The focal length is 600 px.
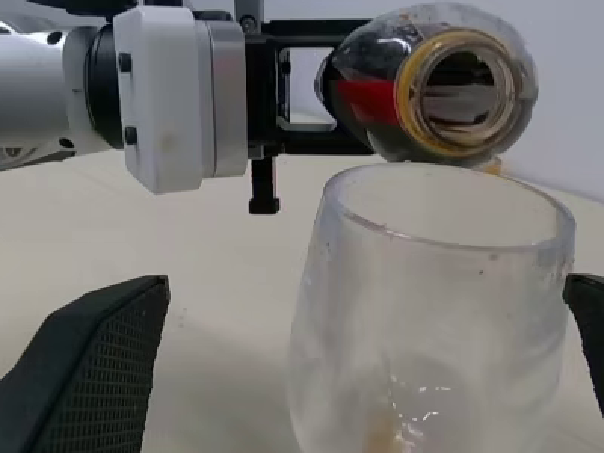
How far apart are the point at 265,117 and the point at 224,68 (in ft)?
0.079

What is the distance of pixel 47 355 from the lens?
69mm

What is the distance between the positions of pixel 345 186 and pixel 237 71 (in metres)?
0.067

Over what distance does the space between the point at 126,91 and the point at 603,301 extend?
15.1cm

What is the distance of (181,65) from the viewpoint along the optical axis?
0.584 feet

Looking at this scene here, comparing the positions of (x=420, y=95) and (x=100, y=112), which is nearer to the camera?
(x=420, y=95)

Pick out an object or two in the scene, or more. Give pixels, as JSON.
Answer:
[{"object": "wine glass", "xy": [429, 328]}]

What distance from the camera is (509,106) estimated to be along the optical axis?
0.543 ft

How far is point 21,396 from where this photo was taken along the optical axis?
0.209ft

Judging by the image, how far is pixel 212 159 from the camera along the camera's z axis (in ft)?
0.631

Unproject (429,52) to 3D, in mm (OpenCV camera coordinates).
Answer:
(34, -47, 160)

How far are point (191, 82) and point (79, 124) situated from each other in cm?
6.4

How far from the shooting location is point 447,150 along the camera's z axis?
0.170 metres

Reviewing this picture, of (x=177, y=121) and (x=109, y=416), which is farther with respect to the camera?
(x=177, y=121)

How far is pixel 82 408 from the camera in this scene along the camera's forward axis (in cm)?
6.8

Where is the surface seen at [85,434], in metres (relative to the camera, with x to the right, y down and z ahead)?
(-0.025, 0.024, 0.068)

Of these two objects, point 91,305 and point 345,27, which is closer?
point 91,305

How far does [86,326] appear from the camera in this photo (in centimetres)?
7.3
